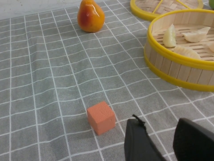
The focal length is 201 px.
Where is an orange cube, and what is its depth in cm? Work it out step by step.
Position in the image: (101, 117)
Opposite edges: (95, 104), (108, 130)
Span in pixels = sqrt((108 - 95)**2 + (130 - 104)**2) = 29 px
True span ~ 5.0 cm
Distance from the camera = focal length * true span / span in pixels = 201 * 5.0 / 29 = 34.7 cm
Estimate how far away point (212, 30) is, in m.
0.476
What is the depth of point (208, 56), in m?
0.403
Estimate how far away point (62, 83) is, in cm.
45.5
